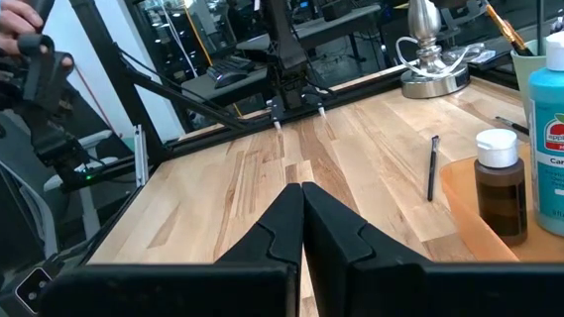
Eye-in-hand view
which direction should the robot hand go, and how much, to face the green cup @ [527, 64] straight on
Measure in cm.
right by 27.5 cm, then up by 0.7 cm
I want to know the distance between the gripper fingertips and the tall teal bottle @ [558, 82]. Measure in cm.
22.0 cm
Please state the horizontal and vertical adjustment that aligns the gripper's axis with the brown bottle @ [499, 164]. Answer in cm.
right by 16.2 cm, then down by 5.0 cm
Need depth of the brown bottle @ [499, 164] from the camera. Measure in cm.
24.7 cm
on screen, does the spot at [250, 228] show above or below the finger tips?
below
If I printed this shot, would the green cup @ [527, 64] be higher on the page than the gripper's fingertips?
yes
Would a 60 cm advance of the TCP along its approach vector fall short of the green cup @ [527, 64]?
no
